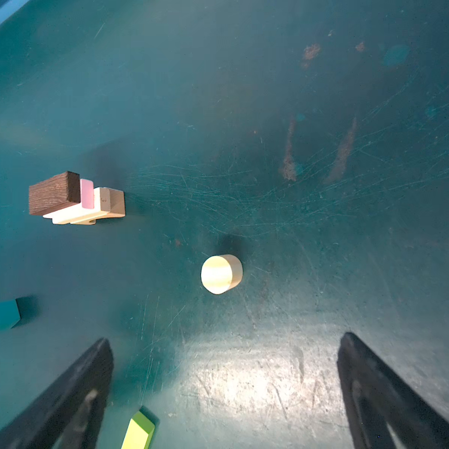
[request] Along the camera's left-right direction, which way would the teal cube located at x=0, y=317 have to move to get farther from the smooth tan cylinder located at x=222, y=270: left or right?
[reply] left
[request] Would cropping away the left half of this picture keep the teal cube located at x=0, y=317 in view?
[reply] no
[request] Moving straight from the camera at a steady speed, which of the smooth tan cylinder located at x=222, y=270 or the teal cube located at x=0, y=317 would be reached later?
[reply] the teal cube
